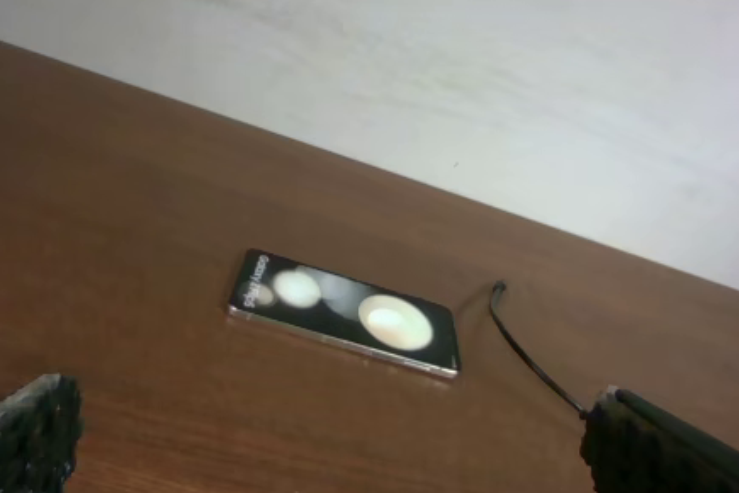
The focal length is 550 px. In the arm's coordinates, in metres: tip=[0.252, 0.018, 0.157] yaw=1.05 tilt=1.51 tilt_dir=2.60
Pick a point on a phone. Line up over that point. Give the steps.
Phone: at (364, 318)
Going straight down, the gripper lands: below the image
Error right in the image ≈ 0.068 m
Error up in the image ≈ 0.239 m
Image right, in the arm's axes = (cos(yaw), sin(yaw)) = (cos(1.05), sin(1.05)) = (0.498, 0.867)
Image up, in the arm's axes = (-sin(yaw), cos(yaw)) = (-0.867, 0.498)
Move = error right · image right + error up · image up = 0.068 · (0.498, 0.867) + 0.239 · (-0.867, 0.498) = (-0.173, 0.178) m
Target = tip + move = (0.252, 0.018) + (-0.173, 0.178) = (0.079, 0.196) m
Distance to move = √((-0.173)² + 0.178²) = 0.248 m
Already lined up (within 0.02 m)? 0.248 ≥ 0.02, so no
